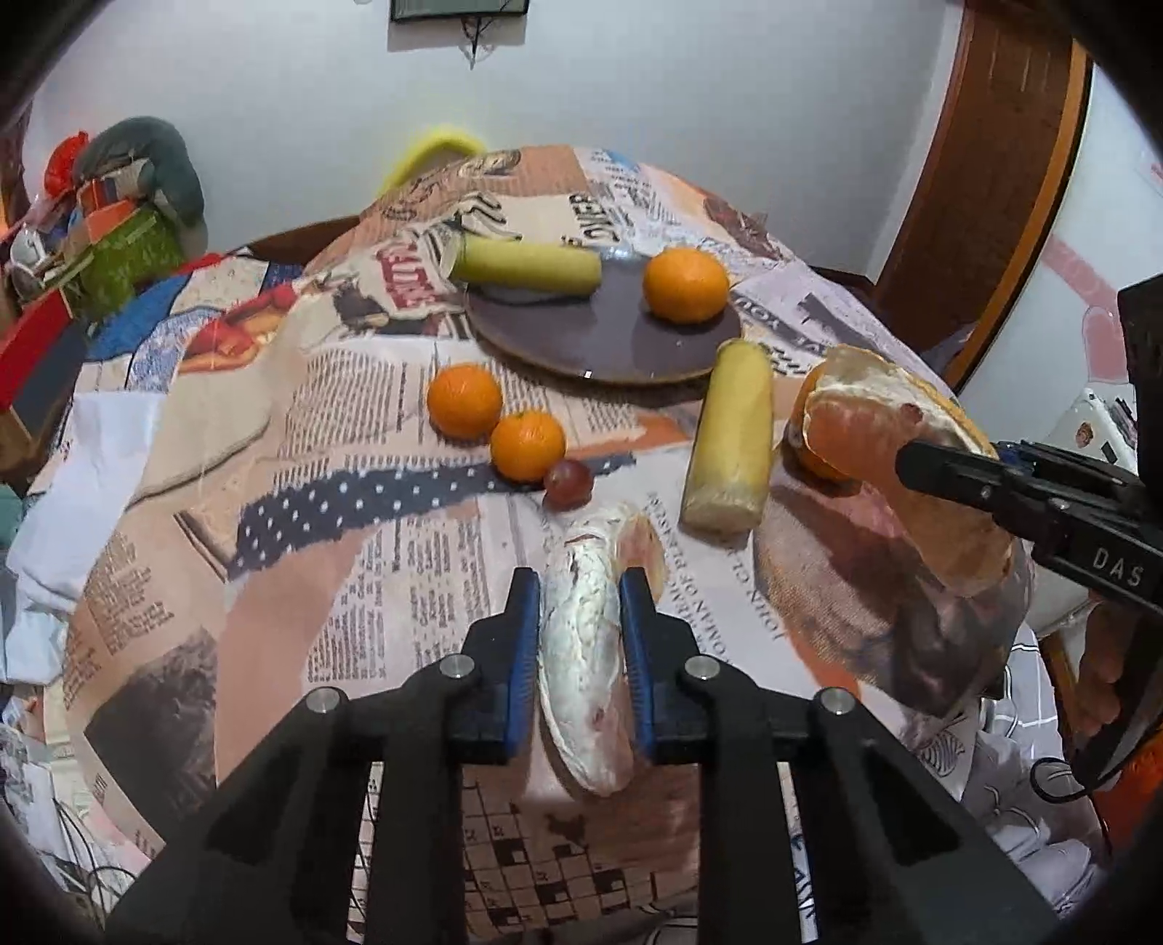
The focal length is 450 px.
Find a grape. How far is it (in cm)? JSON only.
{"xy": [568, 483], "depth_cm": 18.2}
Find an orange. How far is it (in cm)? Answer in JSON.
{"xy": [685, 284], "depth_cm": 28.1}
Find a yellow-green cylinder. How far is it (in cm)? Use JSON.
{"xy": [524, 266], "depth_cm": 28.5}
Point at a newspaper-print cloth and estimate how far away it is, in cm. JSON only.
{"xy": [349, 451], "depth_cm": 18.8}
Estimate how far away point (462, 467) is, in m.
0.200
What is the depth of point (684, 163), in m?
1.344
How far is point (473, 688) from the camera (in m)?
0.075
